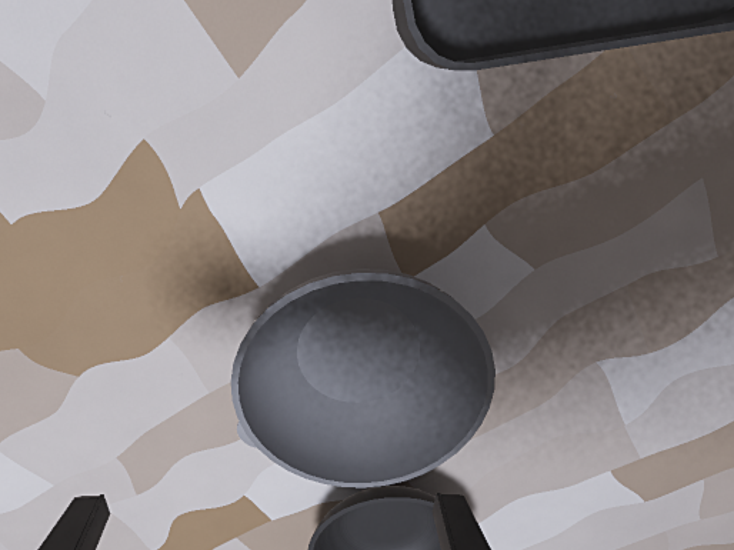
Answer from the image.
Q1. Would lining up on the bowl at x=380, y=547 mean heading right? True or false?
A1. True.

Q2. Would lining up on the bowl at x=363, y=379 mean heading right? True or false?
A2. True.

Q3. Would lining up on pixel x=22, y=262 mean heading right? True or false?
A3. False.

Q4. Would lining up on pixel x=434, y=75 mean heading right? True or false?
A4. True.

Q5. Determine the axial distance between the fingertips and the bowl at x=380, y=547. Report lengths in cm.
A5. 9.7 centimetres.

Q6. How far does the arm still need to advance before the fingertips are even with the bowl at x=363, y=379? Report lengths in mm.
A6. 104 millimetres.

